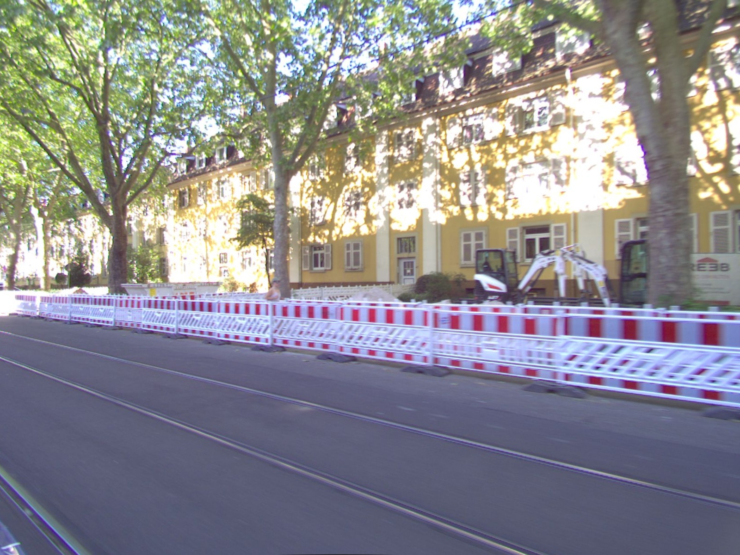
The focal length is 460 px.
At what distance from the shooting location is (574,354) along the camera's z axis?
25.4 feet

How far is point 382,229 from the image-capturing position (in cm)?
2644

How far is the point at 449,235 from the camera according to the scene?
24.1m

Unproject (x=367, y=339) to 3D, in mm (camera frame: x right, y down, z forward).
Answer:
(-75, 1373, 10492)

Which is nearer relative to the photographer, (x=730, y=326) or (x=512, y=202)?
(x=730, y=326)

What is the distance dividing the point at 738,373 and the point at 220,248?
34.8 metres

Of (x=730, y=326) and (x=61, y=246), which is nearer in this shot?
(x=730, y=326)

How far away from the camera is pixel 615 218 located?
19514 millimetres

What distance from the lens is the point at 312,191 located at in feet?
98.9

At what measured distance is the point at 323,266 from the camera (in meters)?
29.3

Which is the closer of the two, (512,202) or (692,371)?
(692,371)

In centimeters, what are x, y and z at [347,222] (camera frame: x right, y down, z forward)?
(-139, -330, 2820)

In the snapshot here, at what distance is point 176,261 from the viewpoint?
133 feet

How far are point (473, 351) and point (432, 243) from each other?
16.1 metres

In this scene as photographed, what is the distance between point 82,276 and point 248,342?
160ft

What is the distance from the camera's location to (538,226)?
70.7 feet

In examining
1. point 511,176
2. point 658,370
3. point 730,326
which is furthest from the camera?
point 511,176

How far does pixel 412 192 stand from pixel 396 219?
68.8 inches

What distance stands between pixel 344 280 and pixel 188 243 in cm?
1842

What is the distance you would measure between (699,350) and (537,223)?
594 inches

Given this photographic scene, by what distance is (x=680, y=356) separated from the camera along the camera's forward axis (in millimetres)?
7088

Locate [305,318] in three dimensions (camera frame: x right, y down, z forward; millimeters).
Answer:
(-1358, 844, 9679)

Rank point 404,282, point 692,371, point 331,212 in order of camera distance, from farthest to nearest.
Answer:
1. point 331,212
2. point 404,282
3. point 692,371
